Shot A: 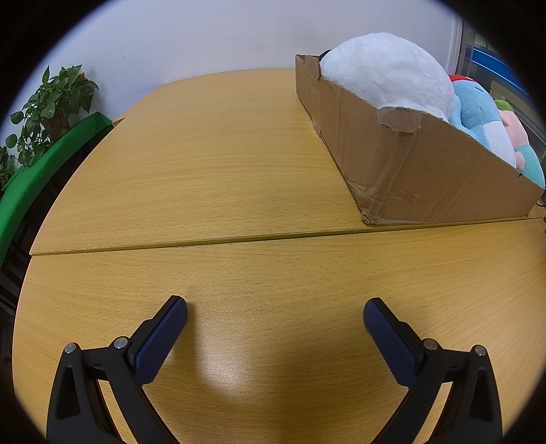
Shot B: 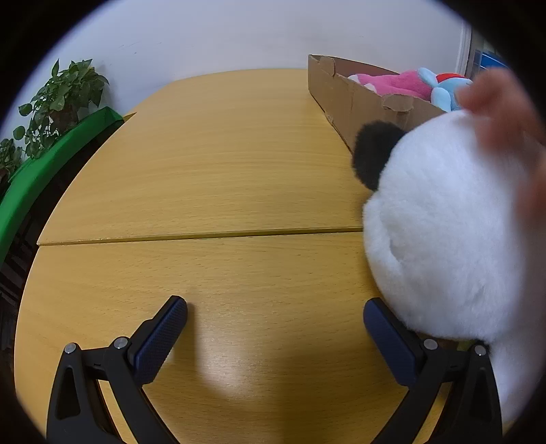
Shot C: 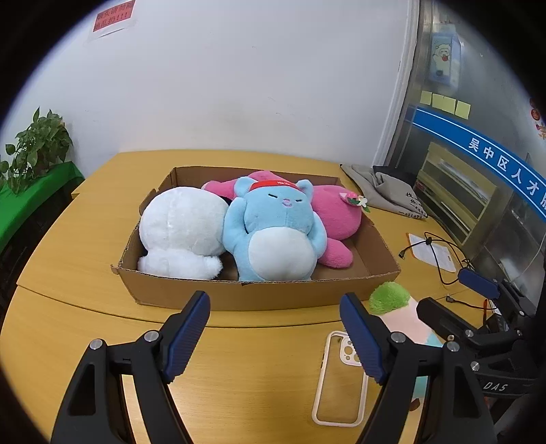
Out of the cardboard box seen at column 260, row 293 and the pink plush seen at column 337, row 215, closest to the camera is the cardboard box.
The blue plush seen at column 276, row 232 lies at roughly 285 mm from the camera.
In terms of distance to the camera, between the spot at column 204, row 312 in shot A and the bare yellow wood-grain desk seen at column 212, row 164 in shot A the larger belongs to the bare yellow wood-grain desk seen at column 212, row 164 in shot A.
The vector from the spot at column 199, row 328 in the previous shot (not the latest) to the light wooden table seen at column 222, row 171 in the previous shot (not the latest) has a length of 131 mm.
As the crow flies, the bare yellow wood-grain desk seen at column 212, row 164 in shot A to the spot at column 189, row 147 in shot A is 50 mm.
